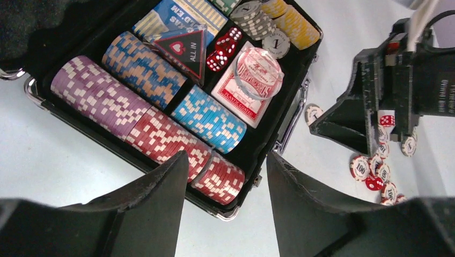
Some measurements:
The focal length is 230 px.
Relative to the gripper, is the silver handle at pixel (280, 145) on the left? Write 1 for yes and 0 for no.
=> 0
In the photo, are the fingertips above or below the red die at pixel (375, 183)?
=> Above.
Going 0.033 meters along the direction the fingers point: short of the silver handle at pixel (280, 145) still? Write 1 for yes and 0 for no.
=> 1
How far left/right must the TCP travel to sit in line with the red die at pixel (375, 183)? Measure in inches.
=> Right by 9.0 inches.
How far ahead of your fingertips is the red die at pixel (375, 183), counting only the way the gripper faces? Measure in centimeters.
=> 7.7 centimeters.
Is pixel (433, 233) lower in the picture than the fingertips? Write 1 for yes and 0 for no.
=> 1.
